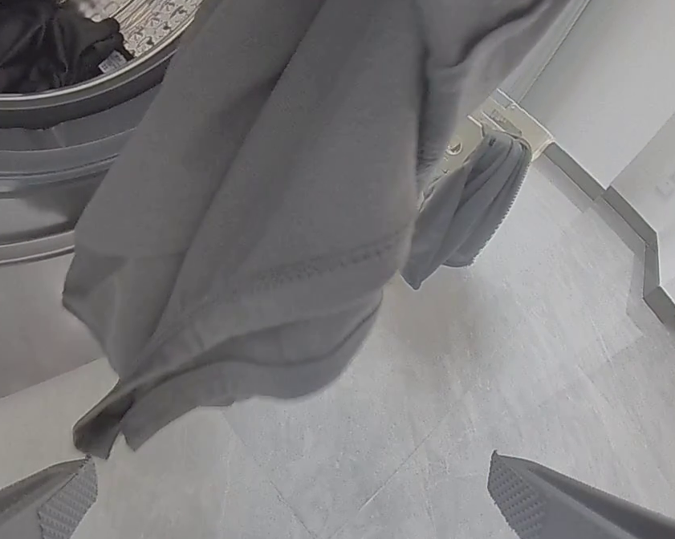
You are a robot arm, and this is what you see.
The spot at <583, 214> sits 193.5 centimetres from the camera.
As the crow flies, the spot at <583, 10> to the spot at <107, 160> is 243.1 centimetres.
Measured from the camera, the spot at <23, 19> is 25.9 centimetres away.
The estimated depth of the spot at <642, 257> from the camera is 203.5 centimetres.
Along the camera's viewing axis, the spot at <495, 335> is 89.2 centimetres out.
